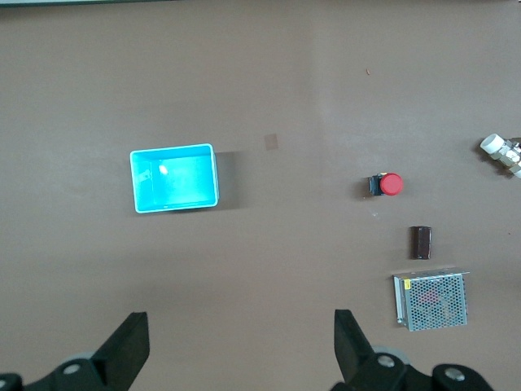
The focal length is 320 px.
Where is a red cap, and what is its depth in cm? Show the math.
Pixel: (391, 182)
Edge pixels: (380, 184), (402, 184)
Size in pixels = 402 - 380 = 22 px
Physical size ~ 3.8 cm
Depth = focal length * physical size / size in pixels = 320 * 3.8 / 22 = 55.3 cm
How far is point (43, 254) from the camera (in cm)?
61.7
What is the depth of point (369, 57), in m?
0.605
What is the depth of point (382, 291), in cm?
61.6
